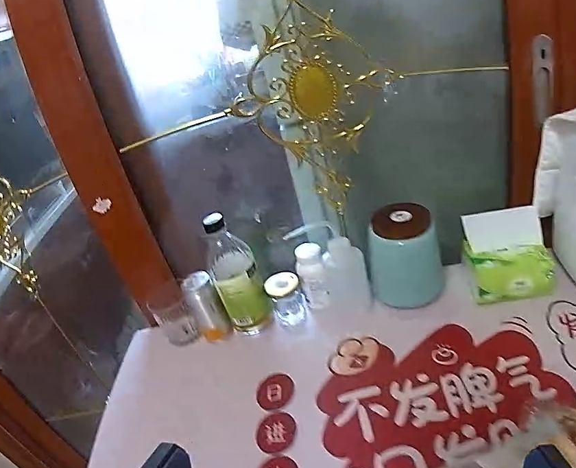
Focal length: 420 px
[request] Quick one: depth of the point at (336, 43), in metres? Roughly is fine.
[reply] 0.54
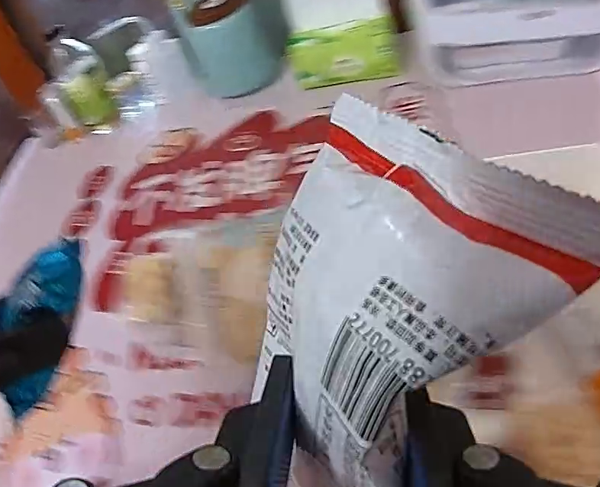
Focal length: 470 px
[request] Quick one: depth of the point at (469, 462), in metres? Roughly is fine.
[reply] 0.07
